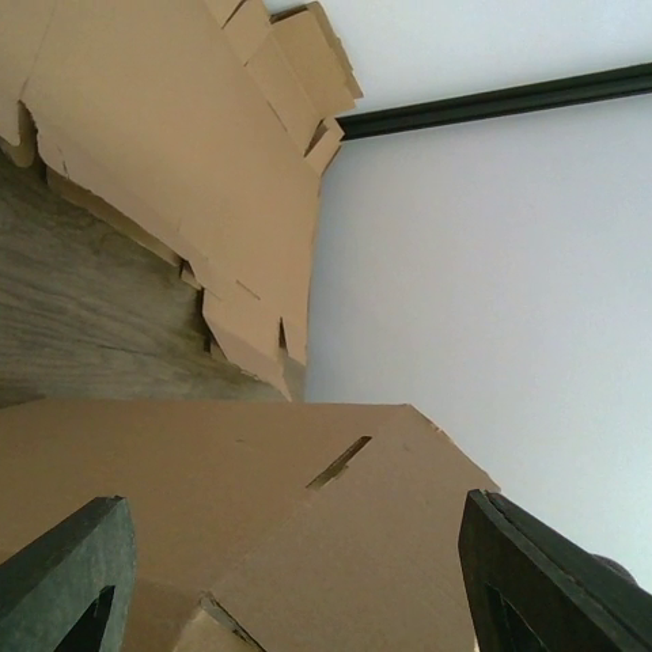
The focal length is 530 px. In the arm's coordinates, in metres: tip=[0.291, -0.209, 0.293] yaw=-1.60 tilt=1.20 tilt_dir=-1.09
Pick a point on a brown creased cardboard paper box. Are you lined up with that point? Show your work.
Brown creased cardboard paper box: pixel (296, 526)
Going straight down, the gripper lands: left of the image
Offset right in the image ~ 0.050 m
Offset up in the image ~ -0.018 m
Image right, in the arm's axes = (cos(yaw), sin(yaw)) = (cos(-1.60), sin(-1.60)) = (-0.029, -1.000)
Image up, in the arm's axes = (-sin(yaw), cos(yaw)) = (1.000, -0.029)
Move = offset right * image right + offset up * image up = 0.050 * (-0.029, -1.000) + (-0.018) * (1.000, -0.029) = (-0.019, -0.049) m
New position = tip + move = (0.291, -0.209) + (-0.019, -0.049) = (0.272, -0.258) m
Distance to move = sqrt((-0.019)**2 + (-0.049)**2) = 0.053 m
Lined up (within 0.02 m)? 0.053 >= 0.02, so no
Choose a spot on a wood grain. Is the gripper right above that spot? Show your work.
Wood grain: pixel (0, 298)
Going straight down, the gripper lands: left of the image
Offset right in the image ~ 0.153 m
Offset up in the image ~ 0.069 m
Image right, in the arm's axes = (cos(yaw), sin(yaw)) = (cos(-1.60), sin(-1.60)) = (-0.029, -1.000)
Image up, in the arm's axes = (-sin(yaw), cos(yaw)) = (1.000, -0.029)
Move = offset right * image right + offset up * image up = 0.153 * (-0.029, -1.000) + 0.069 * (1.000, -0.029) = (0.065, -0.155) m
New position = tip + move = (0.291, -0.209) + (0.065, -0.155) = (0.356, -0.364) m
Distance to move = sqrt(0.065**2 + (-0.155)**2) = 0.168 m
Lined up (within 0.02 m)? 0.168 >= 0.02, so no
